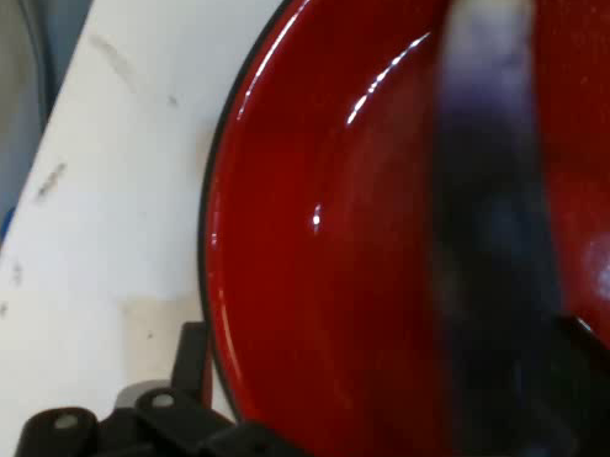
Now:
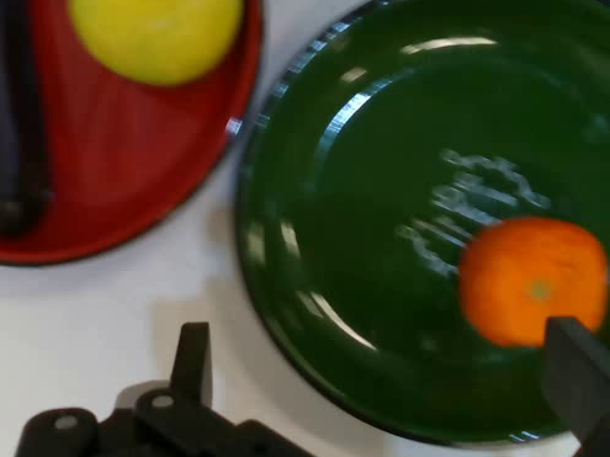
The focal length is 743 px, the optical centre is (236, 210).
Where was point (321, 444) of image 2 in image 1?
out of view
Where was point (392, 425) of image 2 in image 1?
out of view
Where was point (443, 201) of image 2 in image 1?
out of view
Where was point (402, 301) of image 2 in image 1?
out of view
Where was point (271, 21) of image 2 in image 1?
out of view
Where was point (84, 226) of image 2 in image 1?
out of view
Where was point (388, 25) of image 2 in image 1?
out of view
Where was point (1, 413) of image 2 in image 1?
out of view
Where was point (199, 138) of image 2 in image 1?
out of view
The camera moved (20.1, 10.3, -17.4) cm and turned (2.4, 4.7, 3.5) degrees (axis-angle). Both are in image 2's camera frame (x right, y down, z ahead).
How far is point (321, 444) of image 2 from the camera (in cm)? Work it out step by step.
In image 1: out of view, so can't triangulate
Depth ≈ 39.1 cm
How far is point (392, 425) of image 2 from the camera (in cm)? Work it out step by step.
In image 1: out of view, so can't triangulate
Depth ≈ 36.1 cm
